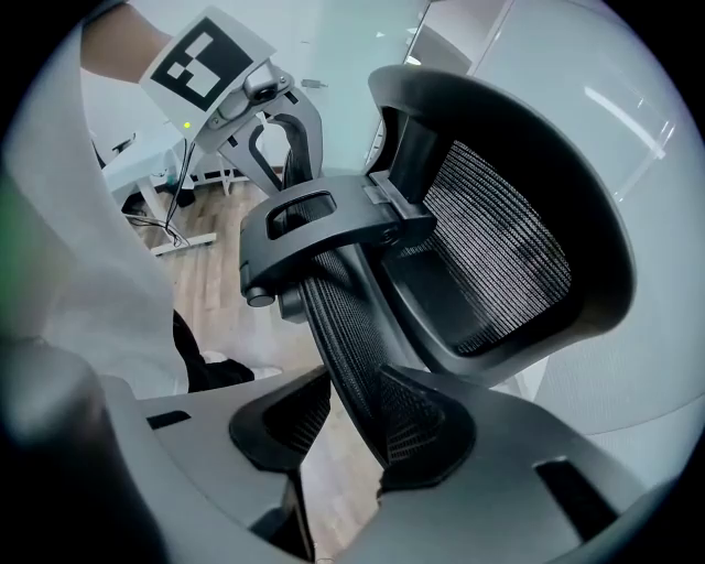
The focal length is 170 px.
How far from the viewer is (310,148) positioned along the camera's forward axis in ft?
0.496

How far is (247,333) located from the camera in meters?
0.787

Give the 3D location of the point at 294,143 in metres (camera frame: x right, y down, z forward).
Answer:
(-0.070, -0.159, 0.157)

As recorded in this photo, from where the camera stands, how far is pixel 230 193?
4.100ft

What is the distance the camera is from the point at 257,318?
84.3 cm

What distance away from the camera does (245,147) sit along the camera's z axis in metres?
0.118

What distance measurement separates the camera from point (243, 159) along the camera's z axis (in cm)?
12.6

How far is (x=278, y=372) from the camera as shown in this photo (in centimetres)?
70.4

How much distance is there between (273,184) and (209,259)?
1.151 metres

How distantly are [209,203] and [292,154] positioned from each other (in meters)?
1.622

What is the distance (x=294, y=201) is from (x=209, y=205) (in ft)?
5.466

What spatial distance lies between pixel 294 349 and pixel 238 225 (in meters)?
1.023

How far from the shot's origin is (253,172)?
141 millimetres

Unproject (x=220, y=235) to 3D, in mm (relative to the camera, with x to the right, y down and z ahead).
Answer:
(-988, -325, 1016)
